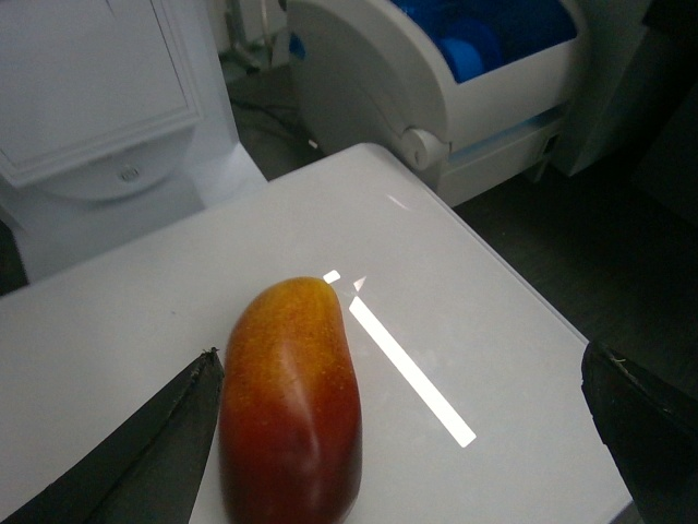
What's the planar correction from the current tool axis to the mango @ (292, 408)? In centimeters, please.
3.4 left, 6.0 down

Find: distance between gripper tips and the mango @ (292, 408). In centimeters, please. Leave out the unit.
8.1

